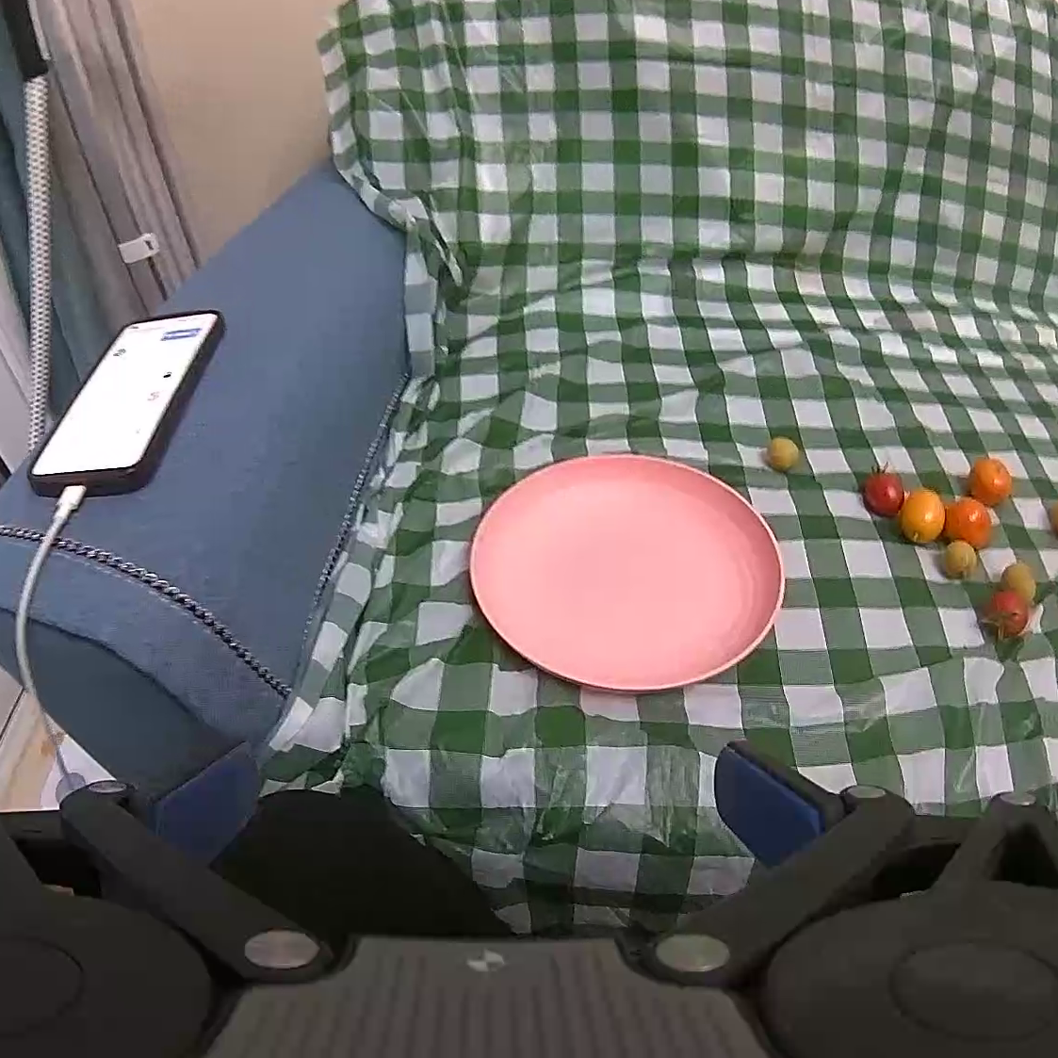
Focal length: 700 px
> How much distance separates the camera from the green-and-white checked cloth?
(1) 0.626 m (2) 1.361 m
(1)
> What's the straight distance from the smaller orange at x=967, y=522 over to the pink plate at x=621, y=573?
(1) 0.122 m (2) 0.589 m (3) 0.056 m (4) 0.269 m
(4)
> Would a 0.1 m slot accommodate the pink plate widthwise?
(1) Yes (2) No
(2)
> Depth reading at the pink plate?
(1) 0.800 m (2) 0.460 m
(2)
> Hey, which is nearer the camera, the smaller orange at x=967, y=522 or the phone?
(1) the smaller orange (2) the phone
(2)
> Compute the norm of the vector from the phone at x=108, y=441 to the green-and-white checked cloth at x=909, y=212.
(1) 0.267 m (2) 1.464 m (3) 0.471 m (4) 0.830 m
(4)
